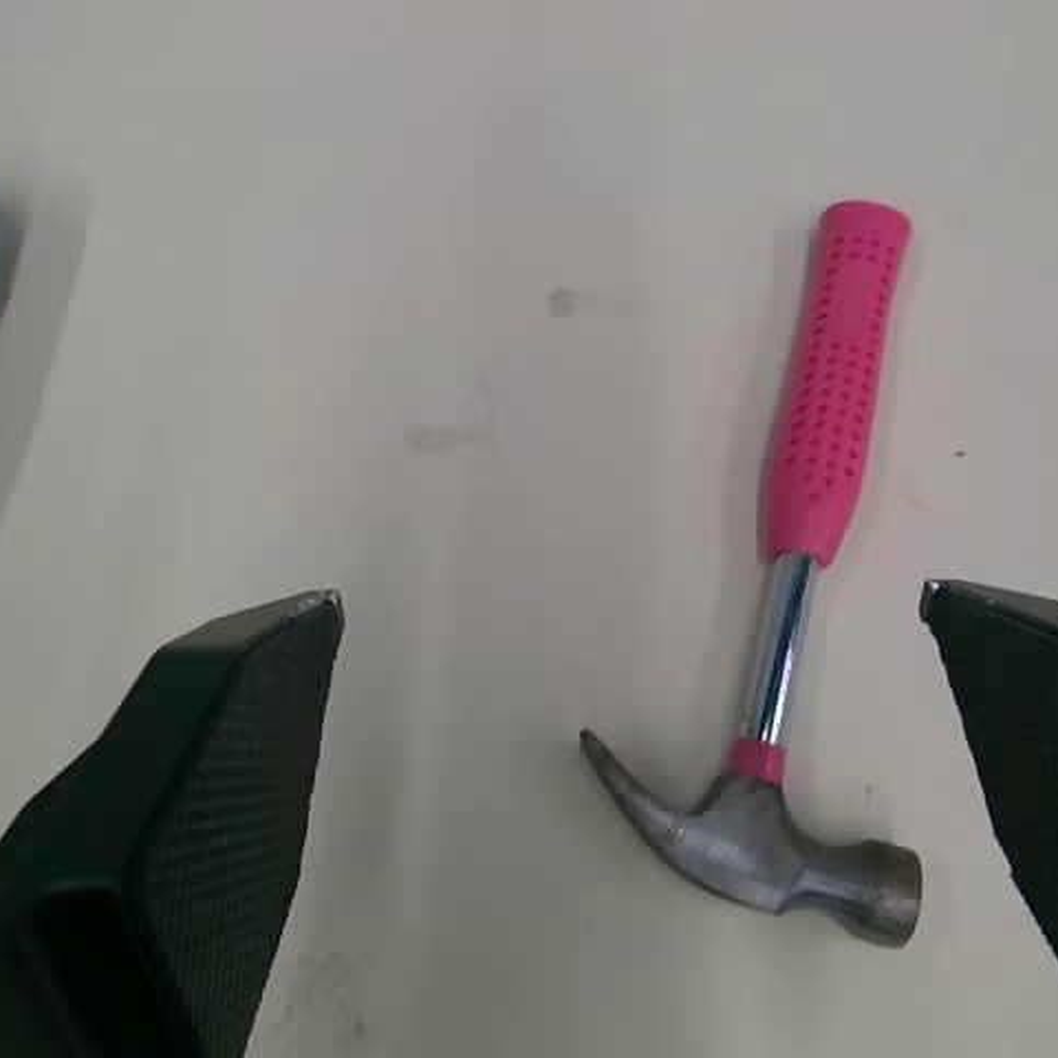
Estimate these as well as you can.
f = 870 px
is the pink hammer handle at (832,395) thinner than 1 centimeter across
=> No.
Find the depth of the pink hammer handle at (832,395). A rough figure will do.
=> Approx. 22 centimeters.
